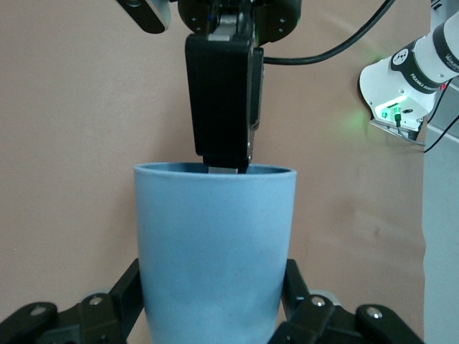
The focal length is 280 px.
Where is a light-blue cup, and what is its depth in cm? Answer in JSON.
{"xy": [214, 231], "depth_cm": 10.6}
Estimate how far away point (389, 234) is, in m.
0.665
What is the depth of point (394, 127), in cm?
75.1
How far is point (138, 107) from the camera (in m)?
0.504
